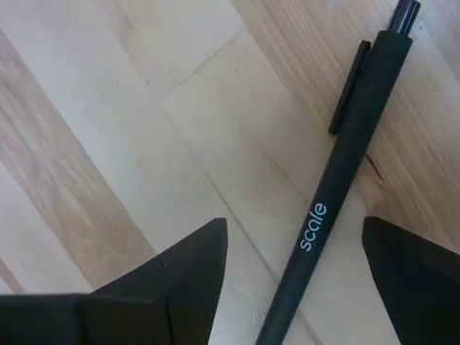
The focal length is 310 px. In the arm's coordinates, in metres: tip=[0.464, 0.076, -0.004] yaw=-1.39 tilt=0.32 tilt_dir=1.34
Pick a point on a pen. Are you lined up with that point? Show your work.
Pen: at (379, 60)
Spot straight below the gripper: (296, 227)
Offset right in the picture ≈ 0.022 m
Offset up in the picture ≈ 0.054 m
Picture right, in the arm's axes = (cos(yaw), sin(yaw)) = (cos(-1.39), sin(-1.39)) = (0.180, -0.984)
Picture up, in the arm's axes = (-sin(yaw), cos(yaw)) = (0.984, 0.180)
Move = offset right × picture right + offset up × picture up = 0.022 × (0.180, -0.984) + 0.054 × (0.984, 0.180) = (0.057, -0.012) m
Goal = tip + move = (0.464, 0.076) + (0.057, -0.012) = (0.521, 0.064) m
Distance to move = √(0.057² + (-0.012)²) = 0.058 m
Lined up (within 0.02 m)? 0.058 ≥ 0.02, so no
